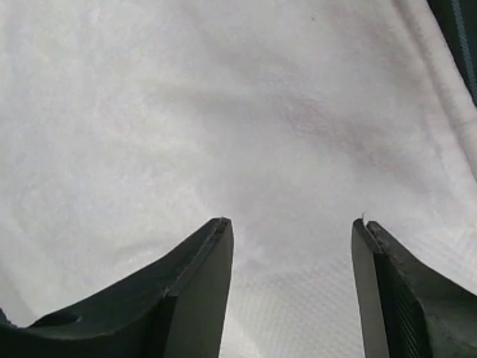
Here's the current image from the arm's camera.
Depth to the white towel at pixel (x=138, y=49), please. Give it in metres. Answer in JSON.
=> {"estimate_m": 0.271}
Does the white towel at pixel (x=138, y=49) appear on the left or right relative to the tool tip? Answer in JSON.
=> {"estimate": "left"}
